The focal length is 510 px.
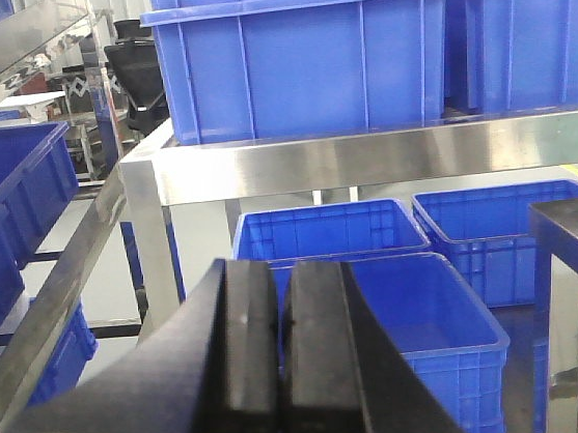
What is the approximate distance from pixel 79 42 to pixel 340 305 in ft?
4.038

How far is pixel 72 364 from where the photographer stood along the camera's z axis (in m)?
1.173

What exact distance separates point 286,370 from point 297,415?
0.010m

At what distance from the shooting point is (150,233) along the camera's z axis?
589 millimetres

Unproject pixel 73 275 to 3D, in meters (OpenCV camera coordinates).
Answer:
(-0.400, 0.109, 0.948)

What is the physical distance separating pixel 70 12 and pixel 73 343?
28.85 inches

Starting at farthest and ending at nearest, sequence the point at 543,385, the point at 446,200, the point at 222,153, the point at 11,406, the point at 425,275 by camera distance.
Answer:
the point at 446,200, the point at 425,275, the point at 11,406, the point at 543,385, the point at 222,153

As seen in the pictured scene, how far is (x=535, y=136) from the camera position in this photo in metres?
0.566

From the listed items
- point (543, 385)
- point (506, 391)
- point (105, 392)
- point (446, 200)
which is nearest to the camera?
point (105, 392)

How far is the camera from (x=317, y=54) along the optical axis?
1.889ft

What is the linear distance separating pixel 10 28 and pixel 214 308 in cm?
88.3

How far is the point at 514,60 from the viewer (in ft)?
1.982

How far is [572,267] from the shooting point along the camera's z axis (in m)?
0.531

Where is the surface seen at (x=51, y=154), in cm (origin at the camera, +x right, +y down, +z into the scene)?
(-51.4, -13.4, 108.7)

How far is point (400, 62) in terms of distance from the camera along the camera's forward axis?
1.901 feet

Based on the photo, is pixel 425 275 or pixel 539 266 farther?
pixel 425 275

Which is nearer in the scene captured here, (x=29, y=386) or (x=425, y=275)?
(x=29, y=386)

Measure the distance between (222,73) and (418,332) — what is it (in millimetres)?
711

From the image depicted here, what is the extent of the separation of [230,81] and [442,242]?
70.3 cm

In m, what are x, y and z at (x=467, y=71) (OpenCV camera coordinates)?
(0.217, -0.177, 0.627)

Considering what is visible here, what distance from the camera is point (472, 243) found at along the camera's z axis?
110.4 centimetres

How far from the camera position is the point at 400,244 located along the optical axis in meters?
1.337

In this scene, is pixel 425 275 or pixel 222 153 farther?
pixel 425 275
